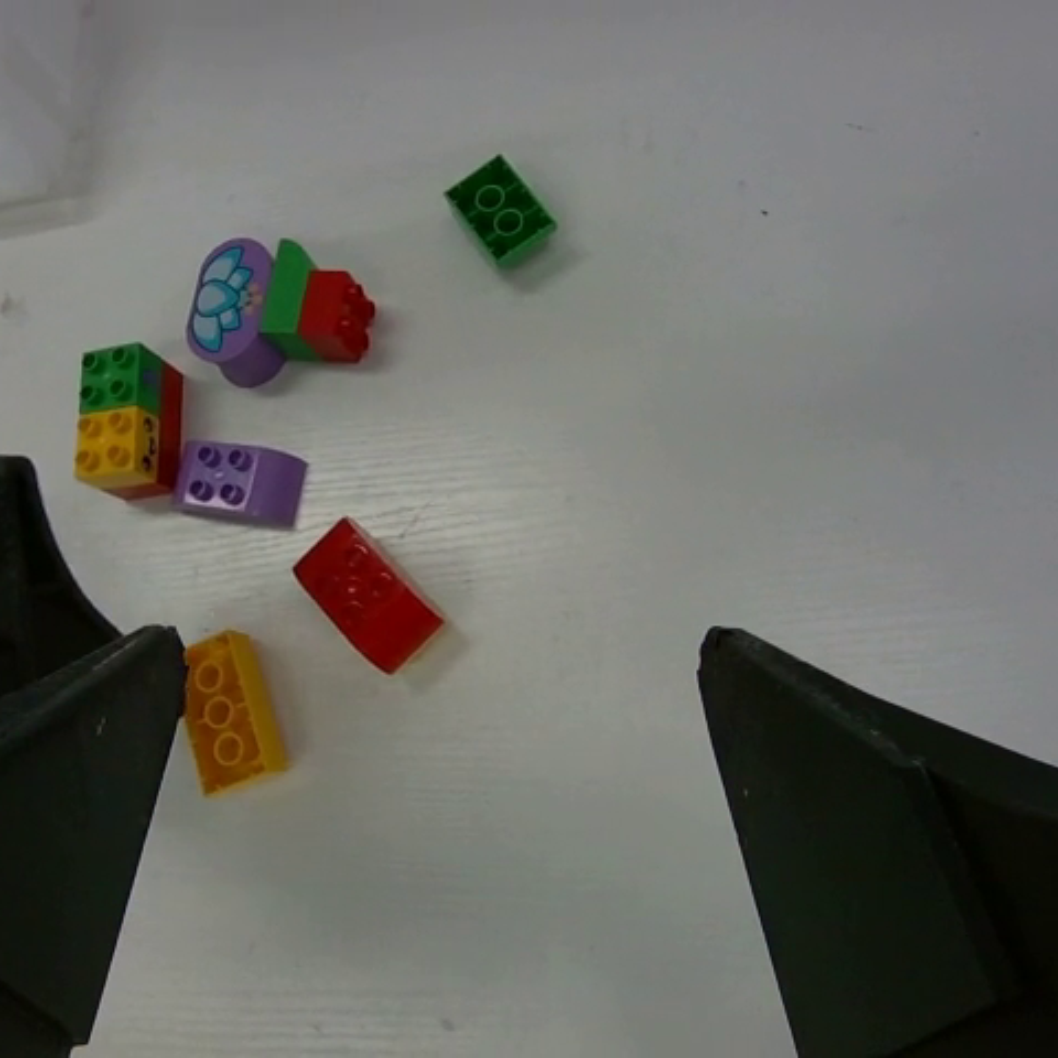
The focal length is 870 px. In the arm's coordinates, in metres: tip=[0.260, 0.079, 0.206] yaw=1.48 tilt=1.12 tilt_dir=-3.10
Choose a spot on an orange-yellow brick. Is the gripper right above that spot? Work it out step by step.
Orange-yellow brick: at (234, 737)
Where the gripper would land: (582, 705)
Gap right in the image ≈ -0.143 m
Gap up in the image ≈ -0.013 m
Image right, in the arm's axes = (cos(yaw), sin(yaw)) = (cos(1.48), sin(1.48)) = (0.091, 0.996)
Image up, in the arm's axes = (-sin(yaw), cos(yaw)) = (-0.996, 0.091)
Move = gap right × image right + gap up × image up = -0.143 × (0.091, 0.996) + (-0.013) × (-0.996, 0.091) = (0.000, -0.144) m
New position = tip + move = (0.260, 0.079) + (0.000, -0.144) = (0.260, -0.065) m
Length of the move = √(0.000² + (-0.144)²) = 0.144 m
Lined up (within 0.02 m)? 0.144 ≥ 0.02, so no
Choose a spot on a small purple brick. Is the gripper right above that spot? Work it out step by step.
Small purple brick: at (245, 483)
Where the gripper would land: (582, 705)
Gap right in the image ≈ -0.143 m
Gap up in the image ≈ 0.097 m
Image right, in the arm's axes = (cos(yaw), sin(yaw)) = (cos(1.48), sin(1.48)) = (0.091, 0.996)
Image up, in the arm's axes = (-sin(yaw), cos(yaw)) = (-0.996, 0.091)
Move = gap right × image right + gap up × image up = -0.143 × (0.091, 0.996) + 0.097 × (-0.996, 0.091) = (-0.110, -0.134) m
New position = tip + move = (0.260, 0.079) + (-0.110, -0.134) = (0.150, -0.055) m
Length of the move = √((-0.110)² + (-0.134)²) = 0.173 m
Lined up (within 0.02 m)? 0.173 ≥ 0.02, so no
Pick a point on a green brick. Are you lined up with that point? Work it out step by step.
Green brick: at (510, 221)
Where the gripper would land: (582, 705)
Gap right in the image ≈ -0.022 m
Gap up in the image ≈ 0.212 m
Image right, in the arm's axes = (cos(yaw), sin(yaw)) = (cos(1.48), sin(1.48)) = (0.091, 0.996)
Image up, in the arm's axes = (-sin(yaw), cos(yaw)) = (-0.996, 0.091)
Move = gap right × image right + gap up × image up = -0.022 × (0.091, 0.996) + 0.212 × (-0.996, 0.091) = (-0.213, -0.003) m
New position = tip + move = (0.260, 0.079) + (-0.213, -0.003) = (0.047, 0.076) m
Length of the move = √((-0.213)² + (-0.003)²) = 0.213 m
Lined up (within 0.02 m)? 0.213 ≥ 0.02, so no
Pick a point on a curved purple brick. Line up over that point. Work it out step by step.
Curved purple brick: at (234, 276)
Where the gripper would land: (582, 705)
Gap right in the image ≈ -0.148 m
Gap up in the image ≈ 0.194 m
Image right, in the arm's axes = (cos(yaw), sin(yaw)) = (cos(1.48), sin(1.48)) = (0.091, 0.996)
Image up, in the arm's axes = (-sin(yaw), cos(yaw)) = (-0.996, 0.091)
Move = gap right × image right + gap up × image up = -0.148 × (0.091, 0.996) + 0.194 × (-0.996, 0.091) = (-0.207, -0.130) m
New position = tip + move = (0.260, 0.079) + (-0.207, -0.130) = (0.053, -0.051) m
Length of the move = √((-0.207)² + (-0.130)²) = 0.244 m
Already lined up (within 0.02 m)? 0.244 ≥ 0.02, so no
